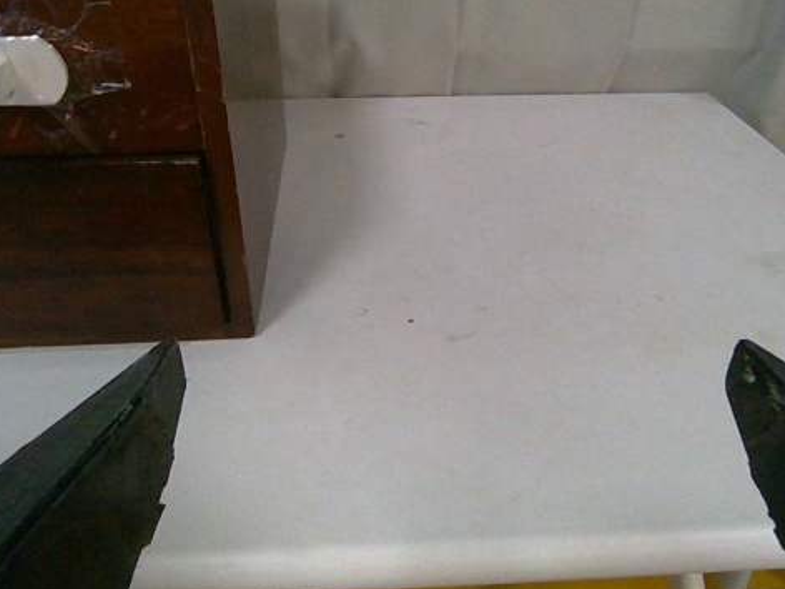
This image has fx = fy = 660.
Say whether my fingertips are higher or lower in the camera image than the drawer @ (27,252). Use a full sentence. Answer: In the camera image, the fingertips appear lower than the drawer @ (27,252).
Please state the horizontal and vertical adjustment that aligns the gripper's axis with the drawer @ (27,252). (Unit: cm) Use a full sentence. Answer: The alignment correction needed for the drawer @ (27,252) in gripper coordinates is 18.8 cm left and 11.4 cm down.
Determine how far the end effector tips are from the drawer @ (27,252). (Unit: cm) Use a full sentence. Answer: Measured at the fingertips, my distance to the drawer @ (27,252) is 29.4 cm.
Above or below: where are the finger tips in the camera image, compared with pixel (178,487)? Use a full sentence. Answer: The finger tips appear above pixel (178,487) in the camera image.
